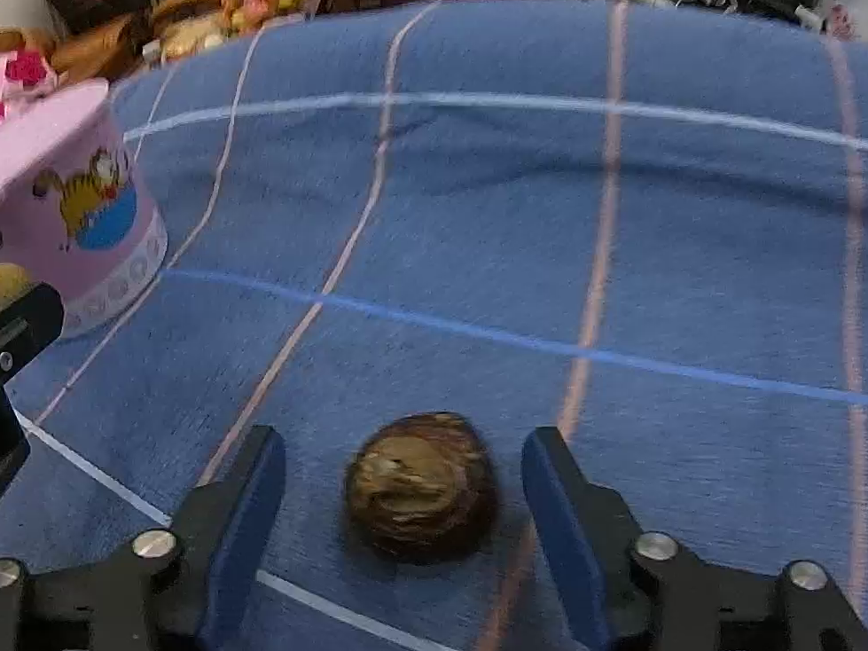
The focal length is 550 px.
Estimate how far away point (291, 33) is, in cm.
24.7
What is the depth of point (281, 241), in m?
0.218
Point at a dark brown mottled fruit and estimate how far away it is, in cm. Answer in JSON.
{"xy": [420, 490], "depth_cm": 11.3}
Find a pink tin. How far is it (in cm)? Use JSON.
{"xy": [50, 197], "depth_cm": 17.3}
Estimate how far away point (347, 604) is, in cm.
11.9
